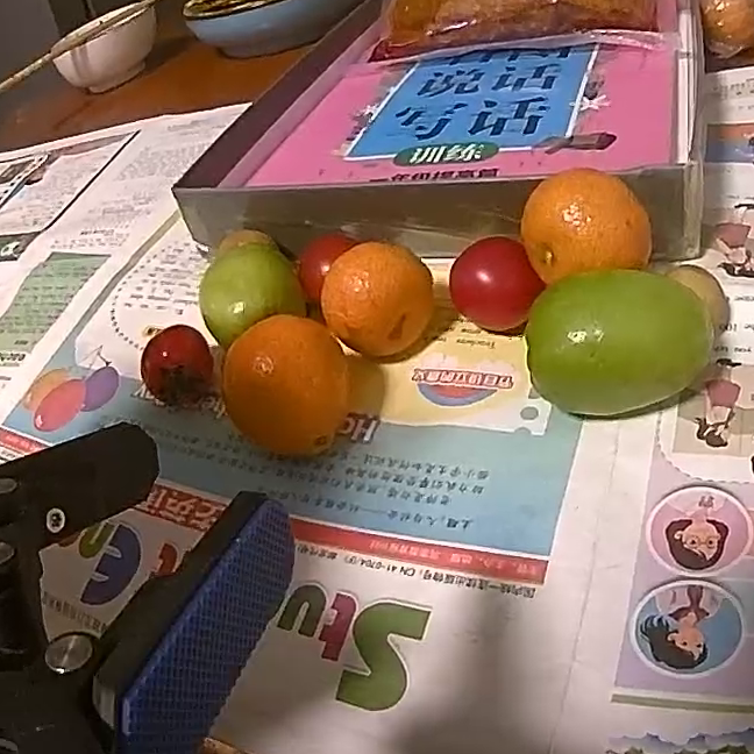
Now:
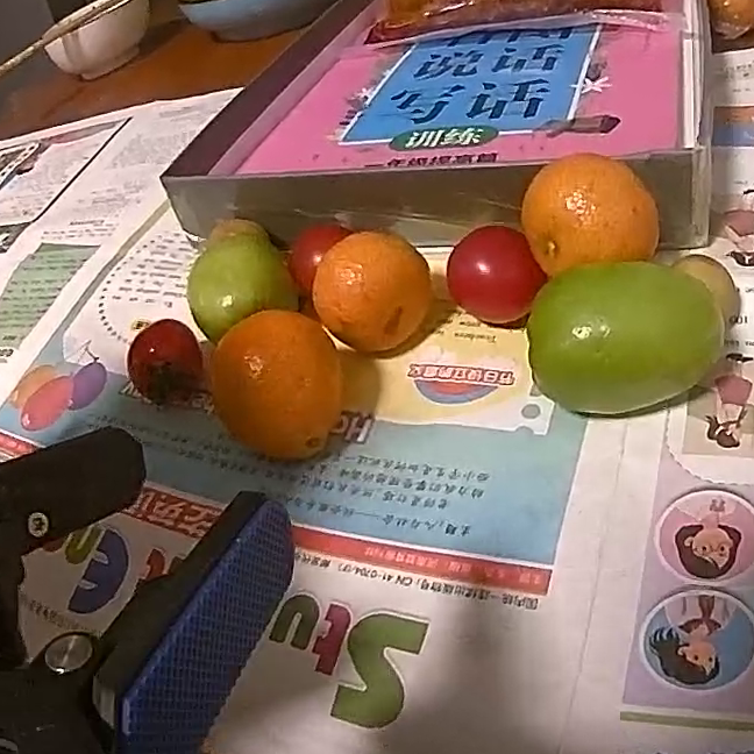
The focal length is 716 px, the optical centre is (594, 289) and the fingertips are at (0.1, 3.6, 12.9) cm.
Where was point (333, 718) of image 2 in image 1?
[338, 701]
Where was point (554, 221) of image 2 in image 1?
[552, 232]
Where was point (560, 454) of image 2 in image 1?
[556, 453]
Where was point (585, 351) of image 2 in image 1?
[580, 355]
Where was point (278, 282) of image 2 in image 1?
[288, 289]
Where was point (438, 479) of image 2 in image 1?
[440, 477]
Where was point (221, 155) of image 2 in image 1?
[230, 168]
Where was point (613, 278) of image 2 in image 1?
[609, 285]
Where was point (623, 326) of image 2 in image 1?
[617, 332]
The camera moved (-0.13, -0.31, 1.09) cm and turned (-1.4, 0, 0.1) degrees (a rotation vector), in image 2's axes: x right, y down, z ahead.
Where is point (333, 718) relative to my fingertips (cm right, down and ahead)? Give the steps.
In image 1: (338, 701)
Lens distortion: too large to triangulate
Depth by eye: about 13.9 cm
Right of the camera: about -6.2 cm
Down from the camera: about 10.1 cm
From the fingertips = (right, down, depth) - fingertips = (-6.2, 10.1, 13.9) - (0.1, 3.6, 12.9) = (-6.3, 6.5, 1.0) cm
Between the fingers? no
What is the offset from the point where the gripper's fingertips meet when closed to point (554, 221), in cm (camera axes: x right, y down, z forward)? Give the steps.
In image 1: (552, 232)
Lens distortion: small
Corrected for the turn = (552, 232) rotated by (1.4, 0, -0.1) degrees = (552, 214)
Shift in y = 214 - 221 = -7 px, too small to triangulate
Depth by eye: about 20.9 cm
Right of the camera = (x - centre x) * depth / focal length = (554 - 594) * 20.9 / 716 = -1.2 cm
Down from the camera = (y - centre y) * depth / focal length = (221 - 289) * 20.9 / 716 = -2.0 cm
From the fingertips = (right, down, depth) - fingertips = (-1.2, -2.0, 20.9) - (0.1, 3.6, 12.9) = (-1.3, -5.6, 8.0) cm
Between the fingers? no
